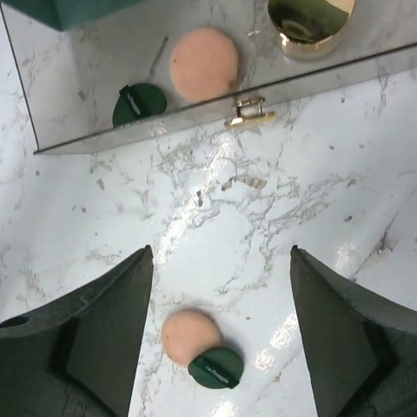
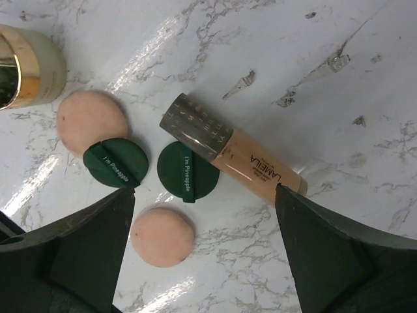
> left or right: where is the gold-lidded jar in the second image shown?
left
